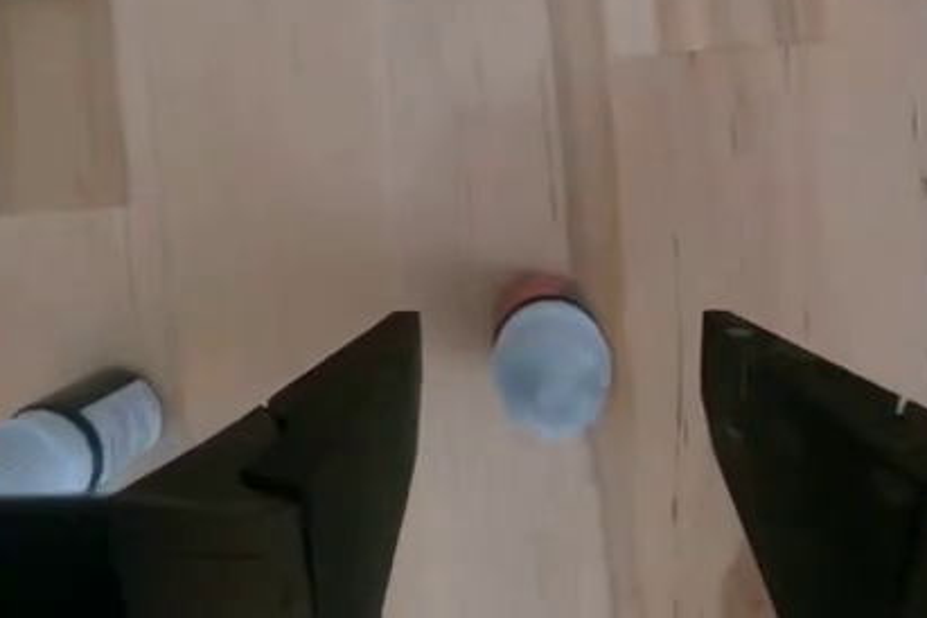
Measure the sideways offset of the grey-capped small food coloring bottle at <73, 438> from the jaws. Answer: Close to 8.0 cm left.
